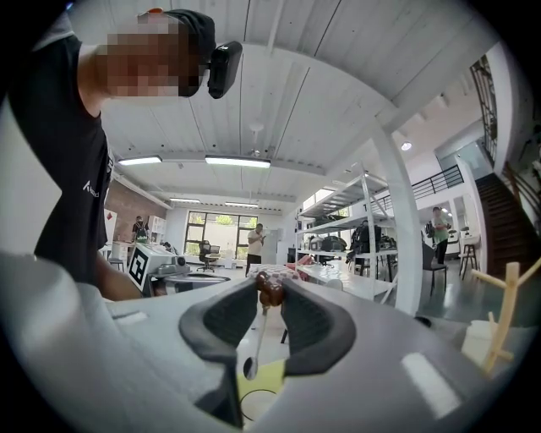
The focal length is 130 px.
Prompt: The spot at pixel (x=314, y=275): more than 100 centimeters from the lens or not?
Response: yes

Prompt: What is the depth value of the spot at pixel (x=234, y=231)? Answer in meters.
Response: roughly 5.677 meters

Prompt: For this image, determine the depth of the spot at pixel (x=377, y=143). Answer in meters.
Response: roughly 1.390 meters

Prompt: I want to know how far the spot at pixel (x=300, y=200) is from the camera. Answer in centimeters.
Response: roughly 460.1 centimeters

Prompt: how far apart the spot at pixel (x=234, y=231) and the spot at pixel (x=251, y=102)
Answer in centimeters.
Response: roughly 501.1 centimeters

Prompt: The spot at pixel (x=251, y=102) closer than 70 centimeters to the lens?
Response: no

